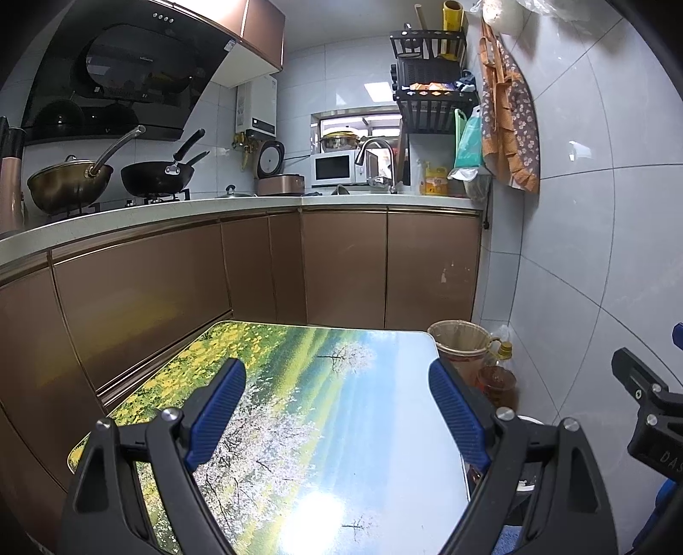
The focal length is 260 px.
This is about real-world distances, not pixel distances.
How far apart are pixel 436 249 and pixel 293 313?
77.8 centimetres

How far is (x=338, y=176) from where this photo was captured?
1.702 meters

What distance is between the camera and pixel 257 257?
0.996 m

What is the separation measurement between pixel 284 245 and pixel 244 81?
1183mm

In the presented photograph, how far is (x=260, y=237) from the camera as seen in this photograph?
1.005 meters

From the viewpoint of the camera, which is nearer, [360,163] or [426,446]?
[426,446]

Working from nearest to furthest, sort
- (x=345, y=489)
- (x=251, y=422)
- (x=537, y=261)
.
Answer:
(x=345, y=489) → (x=251, y=422) → (x=537, y=261)

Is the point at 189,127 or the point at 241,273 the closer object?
the point at 241,273

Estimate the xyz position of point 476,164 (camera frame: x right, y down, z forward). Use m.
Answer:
(0.506, -0.454, 0.788)

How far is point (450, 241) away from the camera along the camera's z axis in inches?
44.33

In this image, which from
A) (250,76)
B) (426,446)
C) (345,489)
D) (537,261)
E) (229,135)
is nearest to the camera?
(345,489)

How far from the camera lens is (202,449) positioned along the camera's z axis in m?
0.065

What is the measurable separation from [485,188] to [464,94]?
488 mm

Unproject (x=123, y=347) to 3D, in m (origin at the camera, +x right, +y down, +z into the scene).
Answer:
(-0.513, 0.142, 0.459)

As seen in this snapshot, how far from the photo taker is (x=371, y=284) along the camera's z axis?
131.4cm

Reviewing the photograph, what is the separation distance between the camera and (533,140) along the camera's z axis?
0.596m

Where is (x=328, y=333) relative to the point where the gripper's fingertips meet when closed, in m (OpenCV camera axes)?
(-0.023, 0.075, 0.502)

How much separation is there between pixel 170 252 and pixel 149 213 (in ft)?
0.419

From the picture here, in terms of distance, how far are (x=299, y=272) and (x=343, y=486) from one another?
3.844 ft

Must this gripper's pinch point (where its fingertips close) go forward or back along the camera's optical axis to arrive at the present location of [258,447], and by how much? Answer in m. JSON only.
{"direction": "forward", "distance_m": 0.175}

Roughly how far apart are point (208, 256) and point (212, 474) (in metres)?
0.648

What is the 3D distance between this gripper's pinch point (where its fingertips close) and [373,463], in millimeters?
247

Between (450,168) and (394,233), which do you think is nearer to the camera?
(394,233)

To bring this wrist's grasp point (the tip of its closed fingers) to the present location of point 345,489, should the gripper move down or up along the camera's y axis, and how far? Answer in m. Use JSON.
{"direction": "down", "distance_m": 0.204}

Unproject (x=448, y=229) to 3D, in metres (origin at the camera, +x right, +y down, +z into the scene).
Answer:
(0.507, -0.269, 1.113)

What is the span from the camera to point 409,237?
1.184 m

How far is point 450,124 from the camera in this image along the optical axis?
123.2 cm
